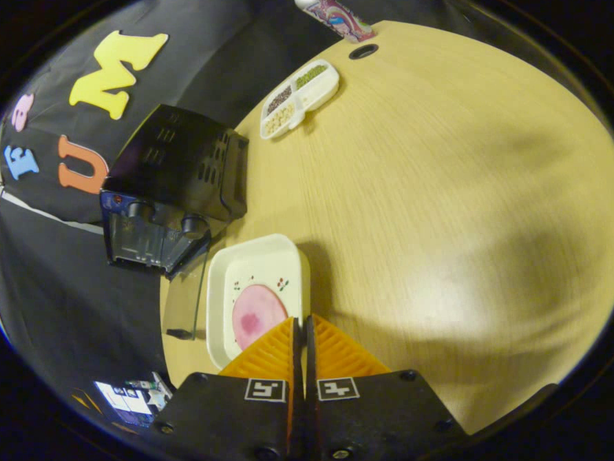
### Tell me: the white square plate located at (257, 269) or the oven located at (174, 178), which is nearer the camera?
the white square plate

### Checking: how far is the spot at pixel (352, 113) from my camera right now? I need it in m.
about 0.207m

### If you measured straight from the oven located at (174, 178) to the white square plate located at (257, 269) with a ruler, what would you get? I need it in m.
about 0.178m

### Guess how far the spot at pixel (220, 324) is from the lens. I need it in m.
about 0.210m

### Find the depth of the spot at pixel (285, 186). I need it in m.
about 0.260m

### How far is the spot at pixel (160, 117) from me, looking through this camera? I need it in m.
about 0.269m

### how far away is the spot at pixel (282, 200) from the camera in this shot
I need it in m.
about 0.255m

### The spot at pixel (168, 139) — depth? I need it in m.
about 0.266m

